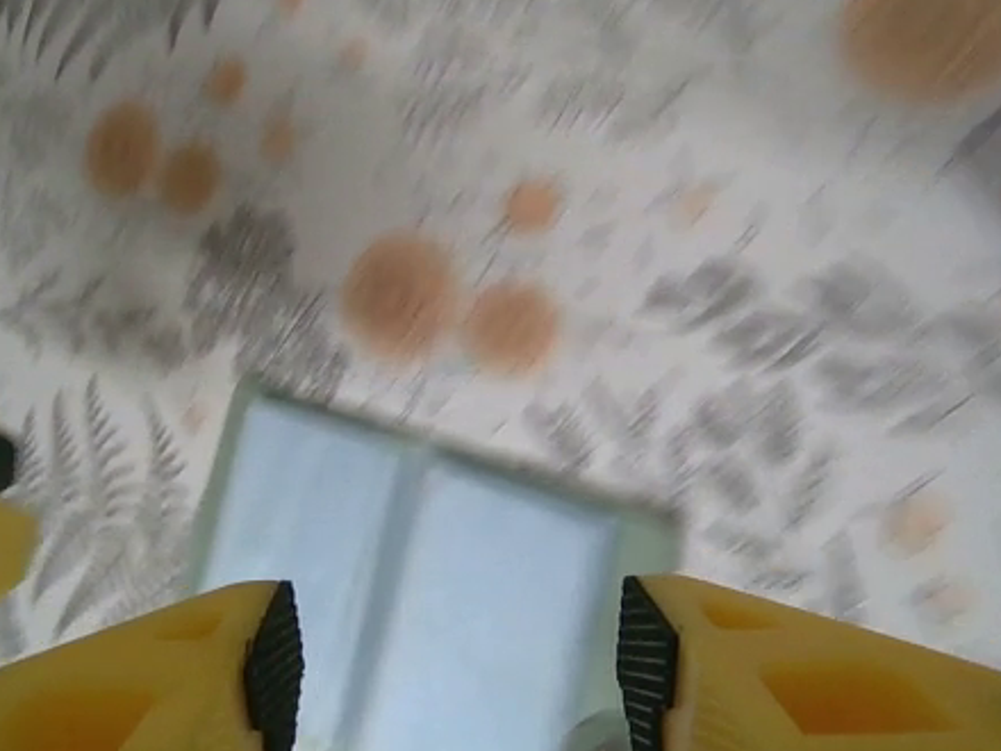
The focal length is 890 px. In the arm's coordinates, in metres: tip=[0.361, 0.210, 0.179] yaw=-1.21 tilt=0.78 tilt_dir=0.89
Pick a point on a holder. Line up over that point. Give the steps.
Holder: pixel (424, 608)
Spot straight below the gripper: (728, 524)
Offset right in the picture: about -0.090 m
Offset up in the picture: about -0.025 m
Picture right, in the arm's axes = (cos(yaw), sin(yaw)) = (cos(-1.21), sin(-1.21)) = (0.353, -0.936)
Picture up, in the arm's axes = (-sin(yaw), cos(yaw)) = (0.936, 0.353)
Move = offset right * picture right + offset up * picture up = -0.090 * (0.353, -0.936) + (-0.025) * (0.936, 0.353) = (-0.055, 0.075) m
New position = tip + move = (0.361, 0.210) + (-0.055, 0.075) = (0.306, 0.285) m
Distance to move = sqrt((-0.055)^2 + 0.075^2) = 0.093 m
Lined up to begin with (within 0.02 m)? 0.093 >= 0.02, so no
